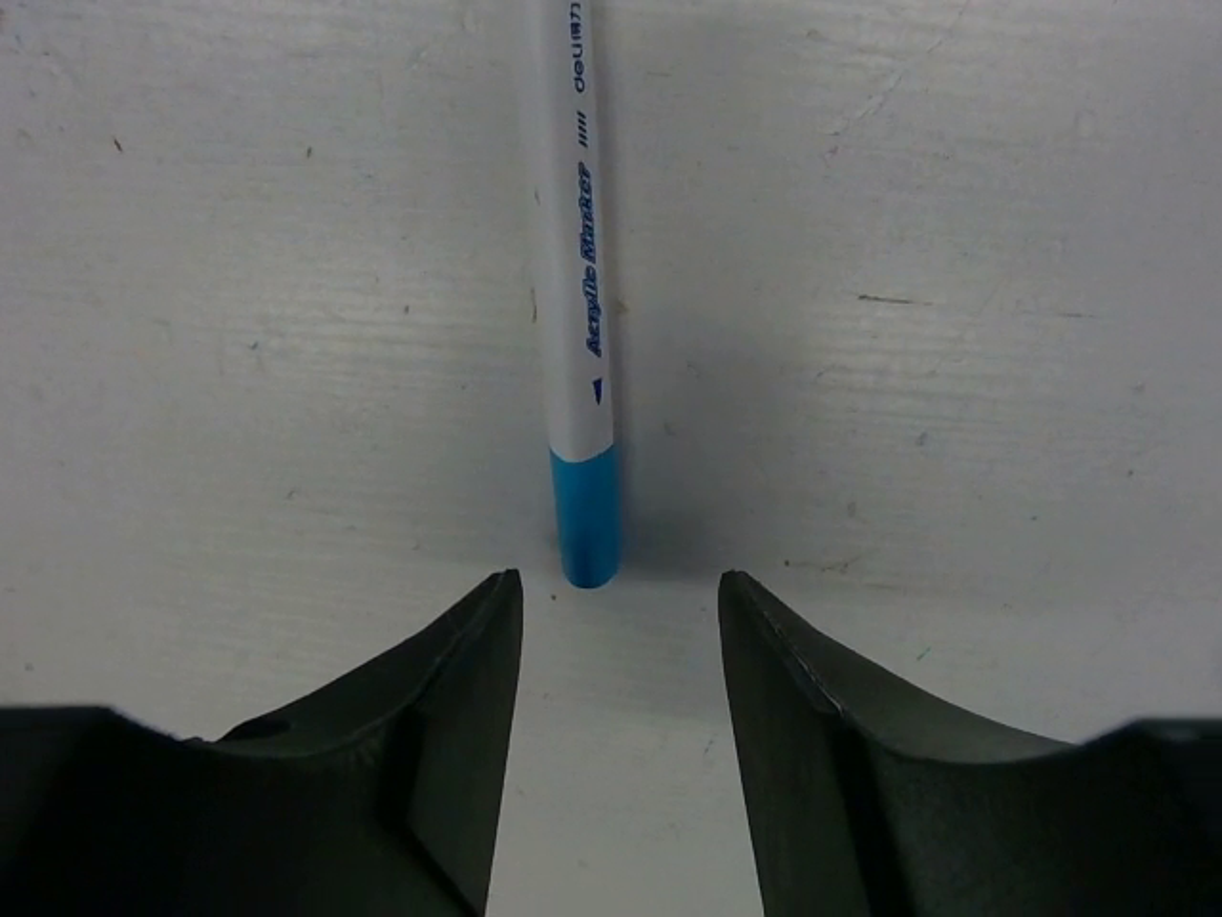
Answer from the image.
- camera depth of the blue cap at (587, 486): 14.9 centimetres
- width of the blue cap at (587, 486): 1.3 centimetres
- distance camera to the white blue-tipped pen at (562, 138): 12.7 centimetres
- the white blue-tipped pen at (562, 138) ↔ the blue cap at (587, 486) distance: 6.4 centimetres
